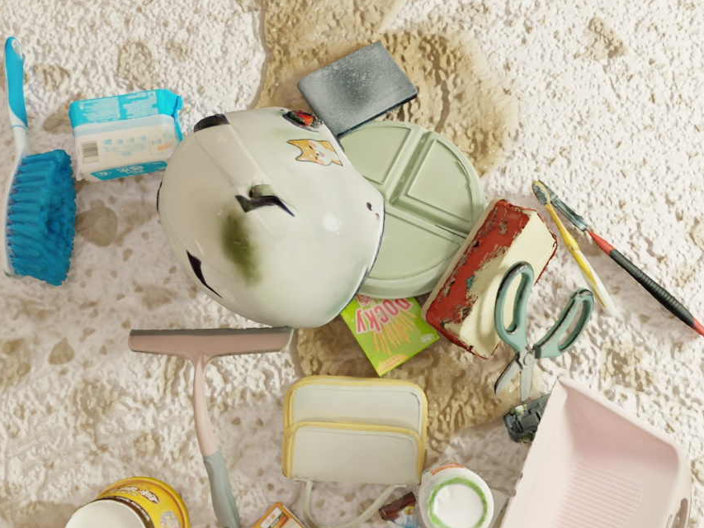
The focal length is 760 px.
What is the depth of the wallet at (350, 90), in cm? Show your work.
Edges: (313, 112), (399, 67)
Actual size ≈ 11.8 cm
Size in pixels = √((399 - 313)² + (112 - 67)²) = 97 px
Depth = focal length × actual size / size in pixels = 760 × 11.8 / 97 = 92.5 cm
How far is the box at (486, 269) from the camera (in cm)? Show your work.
Edges: (532, 209), (450, 341)
Actual size ≈ 17.4 cm
Size in pixels = √((532 - 450)² + (341 - 209)²) = 155 px
Depth = focal length × actual size / size in pixels = 760 × 17.4 / 155 = 85.3 cm
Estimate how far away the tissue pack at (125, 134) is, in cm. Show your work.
Edges: (73, 134), (183, 134)
Actual size ≈ 13.1 cm
Size in pixels = 183 - 73 = 110 px
Depth = focal length × actual size / size in pixels = 760 × 13.1 / 110 = 90.5 cm
